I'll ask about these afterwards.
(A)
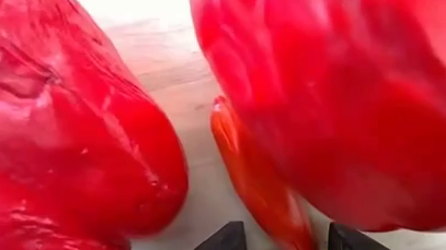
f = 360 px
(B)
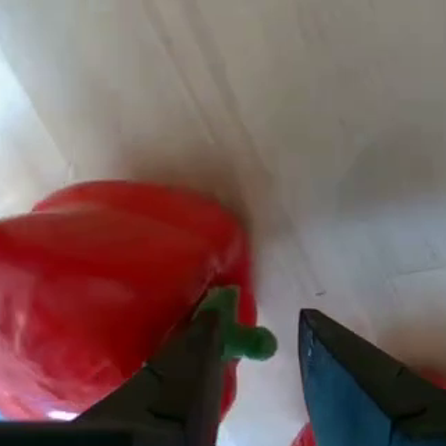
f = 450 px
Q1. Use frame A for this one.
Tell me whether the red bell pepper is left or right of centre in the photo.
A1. Left.

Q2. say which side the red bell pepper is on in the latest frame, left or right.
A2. Left.

